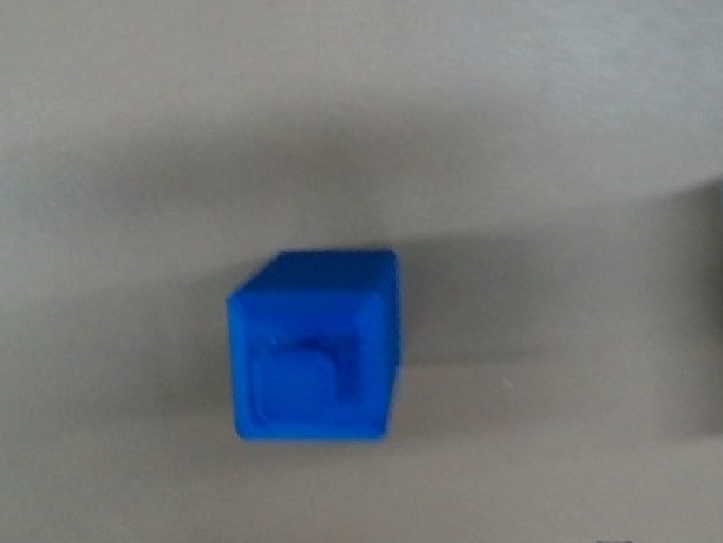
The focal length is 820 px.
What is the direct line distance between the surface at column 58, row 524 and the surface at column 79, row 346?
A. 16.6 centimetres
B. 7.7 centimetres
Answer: B
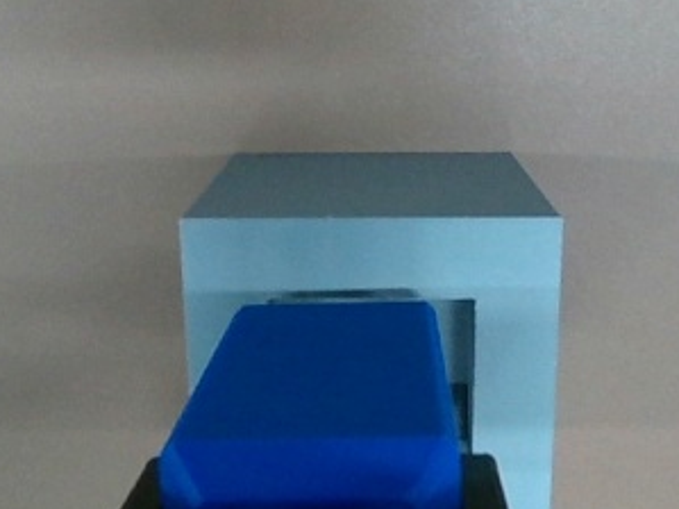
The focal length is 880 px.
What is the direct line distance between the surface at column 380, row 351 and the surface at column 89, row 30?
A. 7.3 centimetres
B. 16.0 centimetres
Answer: B
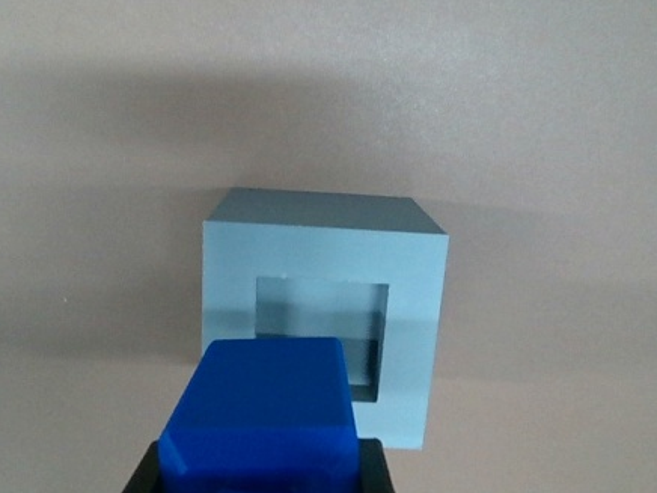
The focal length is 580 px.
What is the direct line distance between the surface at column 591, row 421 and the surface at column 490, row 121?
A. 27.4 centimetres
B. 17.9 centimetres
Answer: B
